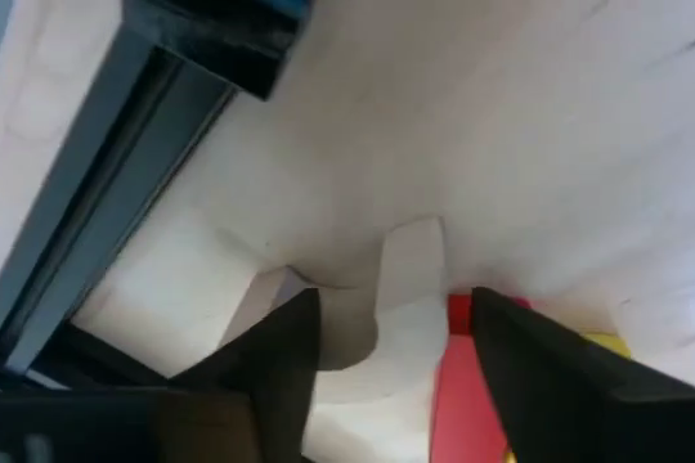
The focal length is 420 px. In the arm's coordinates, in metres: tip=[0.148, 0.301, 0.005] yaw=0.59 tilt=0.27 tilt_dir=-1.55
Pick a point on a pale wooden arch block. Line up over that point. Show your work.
Pale wooden arch block: pixel (399, 315)
Going straight down, the gripper lands at: (395, 308)
Offset right in the image ≈ 0.002 m
Offset up in the image ≈ 0.014 m
Image right, in the arm's axes = (cos(yaw), sin(yaw)) = (cos(0.59), sin(0.59)) = (0.831, 0.556)
Image up, in the arm's axes = (-sin(yaw), cos(yaw)) = (-0.556, 0.831)
Move = offset right × image right + offset up × image up = 0.002 × (0.831, 0.556) + 0.014 × (-0.556, 0.831) = (-0.006, 0.013) m
Target = tip + move = (0.148, 0.301) + (-0.006, 0.013) = (0.142, 0.314) m
Length of the move = √((-0.006)² + 0.013²) = 0.014 m
Lined up already (within 0.02 m)? 0.014 < 0.02, so yes
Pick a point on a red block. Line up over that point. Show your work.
Red block: pixel (463, 385)
Going straight down, the gripper lands at: (395, 308)
Offset right in the image ≈ 0.022 m
Offset up in the image ≈ -0.029 m
Image right, in the arm's axes = (cos(yaw), sin(yaw)) = (cos(0.59), sin(0.59)) = (0.831, 0.556)
Image up, in the arm's axes = (-sin(yaw), cos(yaw)) = (-0.556, 0.831)
Move = offset right × image right + offset up × image up = 0.022 × (0.831, 0.556) + (-0.029) × (-0.556, 0.831) = (0.034, -0.012) m
Target = tip + move = (0.148, 0.301) + (0.034, -0.012) = (0.182, 0.289) m
Length of the move = √(0.034² + (-0.012)²) = 0.036 m
Lined up already (within 0.02 m)? 0.036 ≥ 0.02, so no
